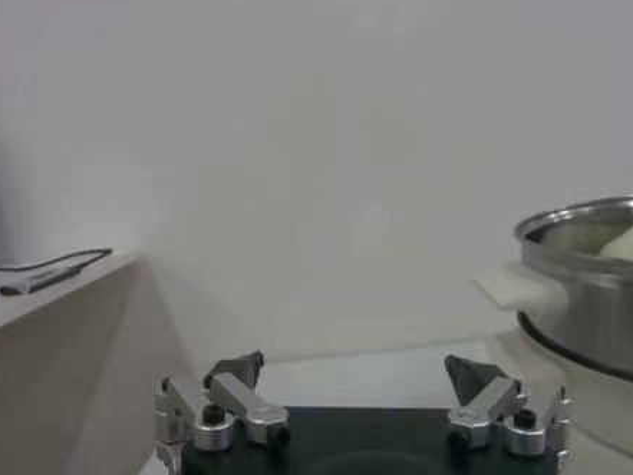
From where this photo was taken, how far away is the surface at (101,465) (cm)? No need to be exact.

About 82 centimetres from the camera.

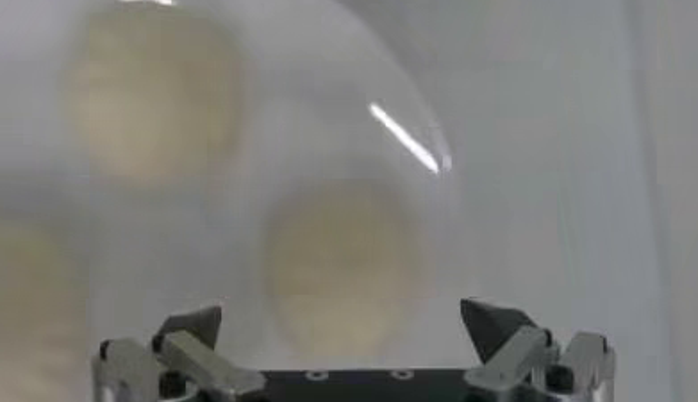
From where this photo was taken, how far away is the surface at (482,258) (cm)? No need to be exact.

About 36 centimetres from the camera.

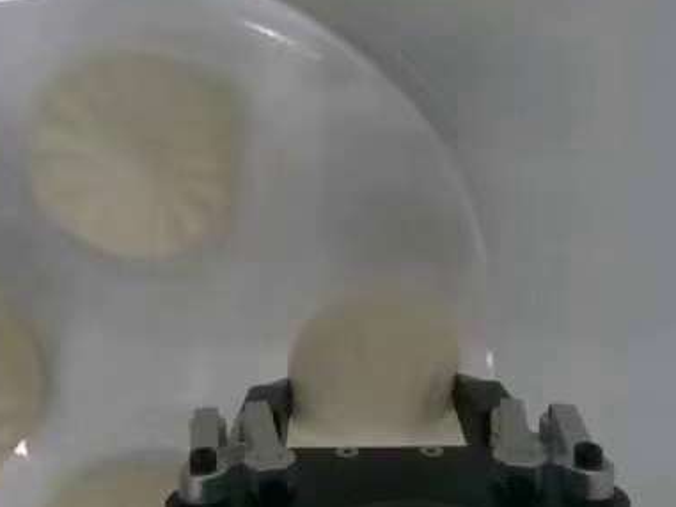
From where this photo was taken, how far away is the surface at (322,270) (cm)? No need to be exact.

About 27 centimetres from the camera.

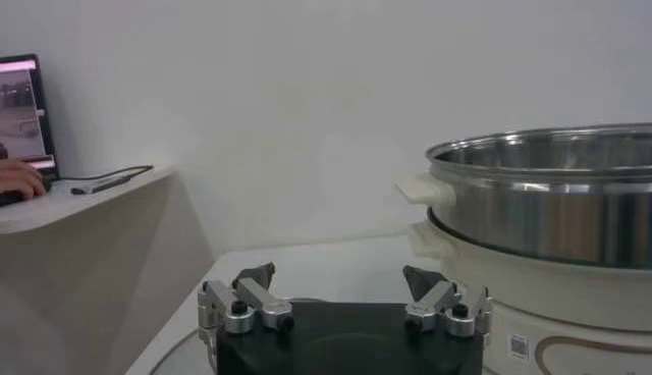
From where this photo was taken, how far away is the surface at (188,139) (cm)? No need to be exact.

About 72 centimetres from the camera.

